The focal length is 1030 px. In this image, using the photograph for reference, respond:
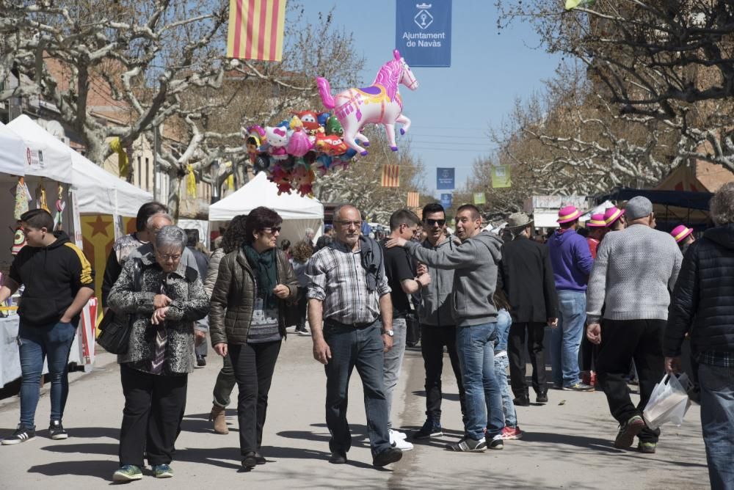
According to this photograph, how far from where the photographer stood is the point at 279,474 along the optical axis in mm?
6895

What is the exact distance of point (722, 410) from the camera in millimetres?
5445

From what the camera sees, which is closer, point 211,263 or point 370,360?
point 370,360

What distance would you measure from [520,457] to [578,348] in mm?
4038

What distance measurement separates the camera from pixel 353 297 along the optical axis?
704 centimetres

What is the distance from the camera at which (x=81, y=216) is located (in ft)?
54.8

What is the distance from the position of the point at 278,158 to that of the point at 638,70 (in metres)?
18.2

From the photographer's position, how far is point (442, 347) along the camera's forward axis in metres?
8.27

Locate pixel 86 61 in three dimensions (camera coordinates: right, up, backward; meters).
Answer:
(-5.40, 3.52, -19.78)

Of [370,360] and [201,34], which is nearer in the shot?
[370,360]

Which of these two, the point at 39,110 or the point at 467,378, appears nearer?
the point at 467,378

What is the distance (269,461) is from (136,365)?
1301mm

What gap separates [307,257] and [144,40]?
25.2 feet

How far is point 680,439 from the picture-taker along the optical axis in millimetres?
8227

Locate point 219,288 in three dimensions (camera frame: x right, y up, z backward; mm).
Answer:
(-1023, -302, -7113)

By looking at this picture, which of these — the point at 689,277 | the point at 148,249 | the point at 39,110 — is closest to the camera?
the point at 689,277

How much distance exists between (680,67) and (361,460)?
27.3 metres

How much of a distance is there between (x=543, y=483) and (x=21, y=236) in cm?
696

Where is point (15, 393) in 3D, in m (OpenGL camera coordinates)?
(-3.67, -1.55, -10.75)

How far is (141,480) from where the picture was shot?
672 cm

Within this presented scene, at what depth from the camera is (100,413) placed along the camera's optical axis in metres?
9.52

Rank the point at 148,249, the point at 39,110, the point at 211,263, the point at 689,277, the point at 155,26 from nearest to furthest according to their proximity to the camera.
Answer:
the point at 689,277
the point at 148,249
the point at 211,263
the point at 155,26
the point at 39,110

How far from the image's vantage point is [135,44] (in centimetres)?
2339
